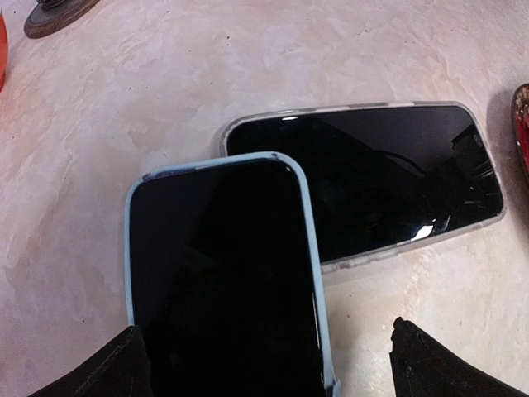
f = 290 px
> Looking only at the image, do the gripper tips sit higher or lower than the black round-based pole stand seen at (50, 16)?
lower
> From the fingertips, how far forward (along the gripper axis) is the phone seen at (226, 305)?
1.3 cm
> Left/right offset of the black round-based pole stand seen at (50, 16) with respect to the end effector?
left by 19.4 cm
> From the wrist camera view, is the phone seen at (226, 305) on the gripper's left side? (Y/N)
Y
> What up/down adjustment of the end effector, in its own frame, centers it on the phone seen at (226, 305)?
up by 0.6 cm
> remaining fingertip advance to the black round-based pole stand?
17.0 cm
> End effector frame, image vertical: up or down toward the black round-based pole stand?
up
